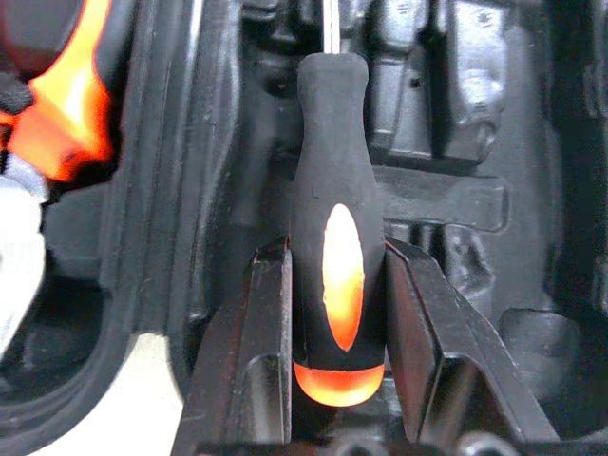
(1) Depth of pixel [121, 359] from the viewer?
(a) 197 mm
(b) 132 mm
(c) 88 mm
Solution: c
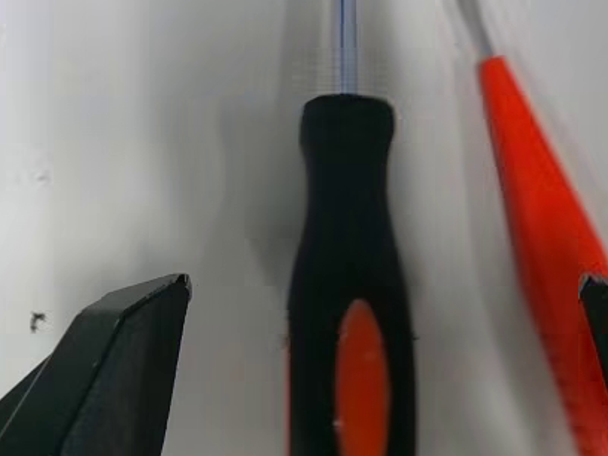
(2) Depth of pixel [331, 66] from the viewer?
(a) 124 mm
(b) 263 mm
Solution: a
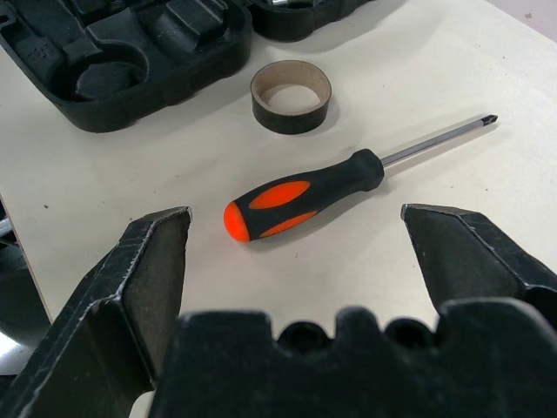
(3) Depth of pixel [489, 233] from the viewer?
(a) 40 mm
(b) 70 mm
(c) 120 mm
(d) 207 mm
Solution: b
